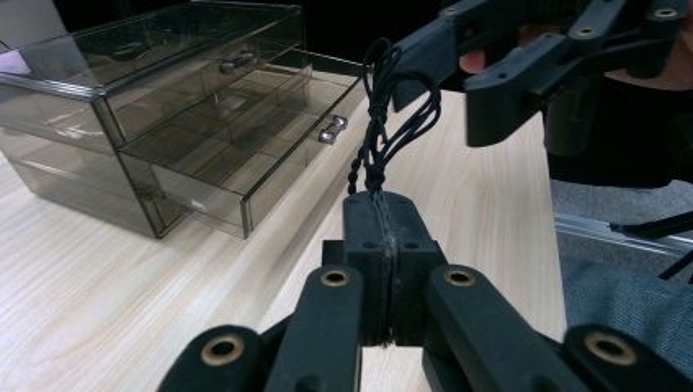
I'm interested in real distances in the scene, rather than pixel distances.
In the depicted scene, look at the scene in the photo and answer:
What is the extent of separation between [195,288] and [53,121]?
0.425ft

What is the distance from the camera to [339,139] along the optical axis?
360mm

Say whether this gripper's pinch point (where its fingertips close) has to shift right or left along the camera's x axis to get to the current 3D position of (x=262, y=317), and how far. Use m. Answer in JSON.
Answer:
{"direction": "left", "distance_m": 0.058}

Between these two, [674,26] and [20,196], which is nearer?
[674,26]

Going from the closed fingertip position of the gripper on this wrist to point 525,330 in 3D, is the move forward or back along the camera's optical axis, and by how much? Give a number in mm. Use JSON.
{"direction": "back", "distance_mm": 56}

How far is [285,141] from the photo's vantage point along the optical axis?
1.176 feet

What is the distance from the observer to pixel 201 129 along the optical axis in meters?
0.256

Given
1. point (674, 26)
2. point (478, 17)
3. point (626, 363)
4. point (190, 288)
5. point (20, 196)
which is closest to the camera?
point (626, 363)

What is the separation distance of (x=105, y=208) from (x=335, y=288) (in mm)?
246

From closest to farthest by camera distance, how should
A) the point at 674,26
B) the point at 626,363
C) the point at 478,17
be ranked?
1. the point at 626,363
2. the point at 674,26
3. the point at 478,17

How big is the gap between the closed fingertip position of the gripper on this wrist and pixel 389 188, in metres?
0.190

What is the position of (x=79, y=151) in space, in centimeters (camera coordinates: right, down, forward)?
(-16.3, -2.7, 21.5)

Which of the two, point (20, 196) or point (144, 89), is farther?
point (20, 196)

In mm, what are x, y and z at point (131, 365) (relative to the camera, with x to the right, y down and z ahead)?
(-110, 88, 181)

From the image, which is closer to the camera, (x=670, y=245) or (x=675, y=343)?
(x=675, y=343)

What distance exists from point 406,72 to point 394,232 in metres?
0.066

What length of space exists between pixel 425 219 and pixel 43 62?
0.908 ft

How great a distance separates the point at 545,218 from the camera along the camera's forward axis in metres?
0.268

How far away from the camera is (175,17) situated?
32.1 centimetres

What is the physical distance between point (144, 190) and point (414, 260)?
0.202 m

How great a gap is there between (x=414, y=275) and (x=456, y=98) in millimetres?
390

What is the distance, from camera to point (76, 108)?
0.628 ft

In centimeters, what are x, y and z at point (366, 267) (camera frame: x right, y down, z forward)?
(0.5, 1.6, 7.7)

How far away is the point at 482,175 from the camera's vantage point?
1.011 feet

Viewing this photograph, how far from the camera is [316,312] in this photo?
0.060 meters

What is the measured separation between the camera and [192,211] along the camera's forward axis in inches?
8.48

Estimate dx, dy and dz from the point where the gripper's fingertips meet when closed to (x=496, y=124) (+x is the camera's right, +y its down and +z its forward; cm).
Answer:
(4.0, -3.0, 0.5)
